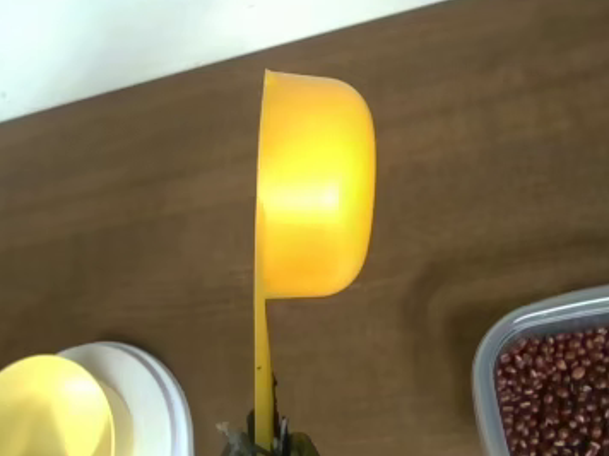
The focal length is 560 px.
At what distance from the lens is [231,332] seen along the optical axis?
1.399 ft

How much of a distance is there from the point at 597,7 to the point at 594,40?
0.031 m

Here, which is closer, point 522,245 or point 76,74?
point 522,245

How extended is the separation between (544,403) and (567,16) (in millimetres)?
313

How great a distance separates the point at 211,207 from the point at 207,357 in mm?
128

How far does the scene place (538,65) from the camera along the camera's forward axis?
1.475 feet

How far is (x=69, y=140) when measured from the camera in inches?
21.31

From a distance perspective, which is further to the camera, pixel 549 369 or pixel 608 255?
pixel 608 255

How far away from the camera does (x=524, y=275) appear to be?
1.282 feet

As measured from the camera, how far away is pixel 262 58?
520mm

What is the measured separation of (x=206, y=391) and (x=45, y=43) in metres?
0.335

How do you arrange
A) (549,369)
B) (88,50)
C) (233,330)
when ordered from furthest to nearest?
1. (88,50)
2. (233,330)
3. (549,369)

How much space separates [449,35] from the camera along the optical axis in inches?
18.91

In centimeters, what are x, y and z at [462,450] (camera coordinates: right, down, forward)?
(10.2, 14.5, 35.8)

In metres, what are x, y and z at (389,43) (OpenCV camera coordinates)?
(0.072, -0.159, 0.492)

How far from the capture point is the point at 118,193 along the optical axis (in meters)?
0.502

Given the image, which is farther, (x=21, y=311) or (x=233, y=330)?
(x=21, y=311)

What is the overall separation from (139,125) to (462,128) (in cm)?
29.3

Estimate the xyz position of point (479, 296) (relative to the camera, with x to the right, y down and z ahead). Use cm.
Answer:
(12.2, 4.8, 39.2)

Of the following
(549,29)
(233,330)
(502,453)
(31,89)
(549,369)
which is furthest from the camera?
(31,89)

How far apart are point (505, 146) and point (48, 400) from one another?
389 mm

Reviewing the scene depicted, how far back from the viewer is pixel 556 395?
1.048 ft

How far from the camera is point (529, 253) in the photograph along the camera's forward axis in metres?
0.395
